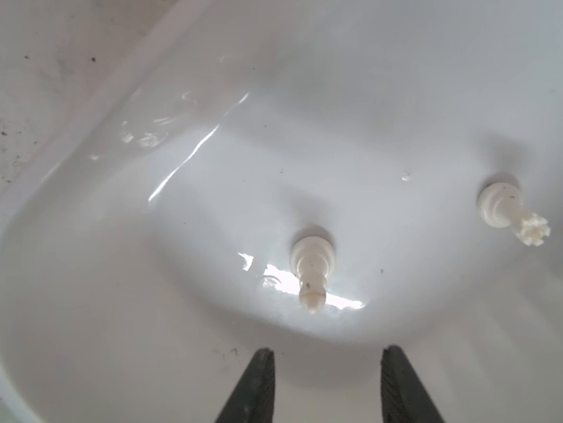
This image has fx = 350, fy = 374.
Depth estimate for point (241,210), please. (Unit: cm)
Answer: 15.4
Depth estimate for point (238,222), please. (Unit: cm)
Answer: 15.7
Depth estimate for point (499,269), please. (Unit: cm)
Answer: 15.0
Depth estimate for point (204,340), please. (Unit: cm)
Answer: 16.9
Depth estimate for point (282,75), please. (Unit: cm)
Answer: 13.3
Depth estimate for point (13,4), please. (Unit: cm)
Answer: 13.9
